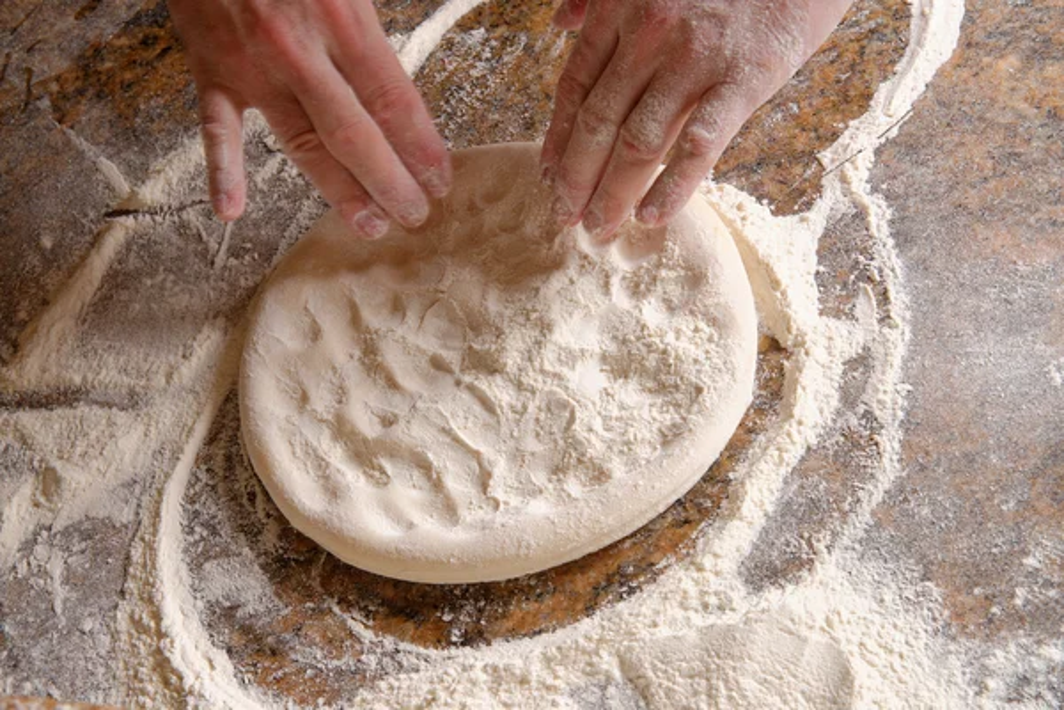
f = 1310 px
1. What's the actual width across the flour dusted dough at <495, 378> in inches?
9.4
